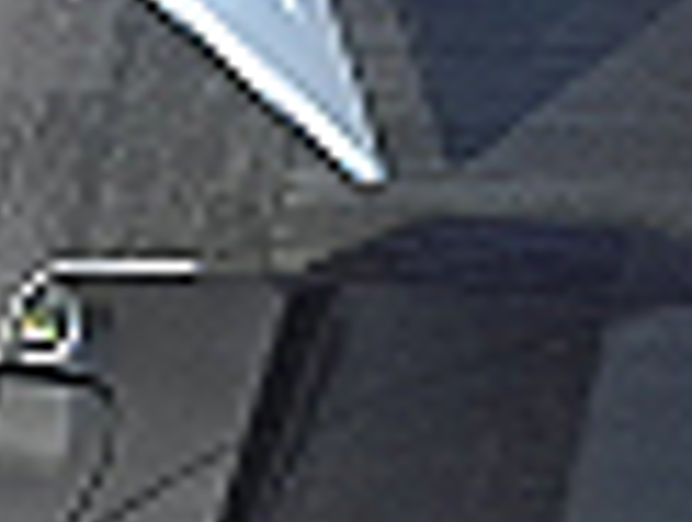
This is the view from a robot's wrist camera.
For my depth test, please say which of the spot at pixel x=255, y=141 and the spot at pixel x=652, y=493 is the farther object.
spot at pixel x=255, y=141
Depth check: is the spot at pixel x=368, y=448 in front of the spot at pixel x=493, y=96 from the camera's point of view? Yes or no?
Yes
How far away does the spot at pixel x=482, y=164 sit from the point where this was shot? [m] Number only.
0.903
Judge whether the spot at pixel x=187, y=504 lies more than 0.3 m away from the camera. Yes or no?
Yes
Using depth, how far is the spot at pixel x=187, y=504 from the spot at pixel x=119, y=28? [m] Number only.
0.704
